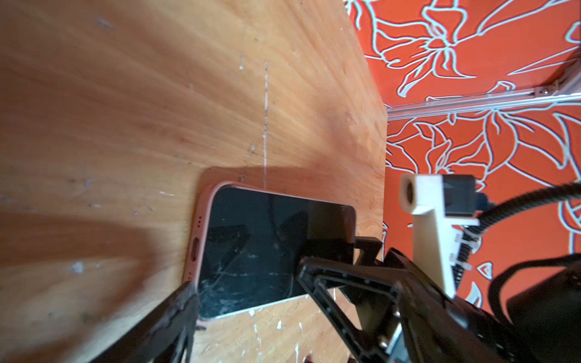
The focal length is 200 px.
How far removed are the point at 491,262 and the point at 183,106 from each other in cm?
77.3

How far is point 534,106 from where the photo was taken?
53.9 cm

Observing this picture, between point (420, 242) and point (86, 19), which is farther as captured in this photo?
point (420, 242)

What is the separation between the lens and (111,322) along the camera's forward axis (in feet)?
0.285

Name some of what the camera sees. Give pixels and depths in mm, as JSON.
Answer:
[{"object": "pink phone case", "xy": [201, 239], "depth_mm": 111}]

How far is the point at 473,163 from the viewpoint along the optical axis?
0.592 meters

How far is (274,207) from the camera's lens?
148 millimetres

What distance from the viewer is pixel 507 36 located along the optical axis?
38.9 centimetres

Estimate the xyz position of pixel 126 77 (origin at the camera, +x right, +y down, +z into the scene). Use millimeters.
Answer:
(-75, -40, 90)

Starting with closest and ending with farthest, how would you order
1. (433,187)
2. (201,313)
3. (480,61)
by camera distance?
(201,313)
(433,187)
(480,61)

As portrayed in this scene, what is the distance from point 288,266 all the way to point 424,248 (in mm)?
116

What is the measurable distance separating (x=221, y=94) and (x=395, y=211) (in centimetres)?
69.5

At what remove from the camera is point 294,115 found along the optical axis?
0.667 feet

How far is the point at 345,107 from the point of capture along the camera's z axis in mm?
328

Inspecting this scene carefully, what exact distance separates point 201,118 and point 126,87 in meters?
0.036

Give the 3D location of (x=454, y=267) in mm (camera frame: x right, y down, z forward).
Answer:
(132, 72, 169)

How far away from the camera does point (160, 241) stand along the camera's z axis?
0.102 m

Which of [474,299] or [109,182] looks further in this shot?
[474,299]
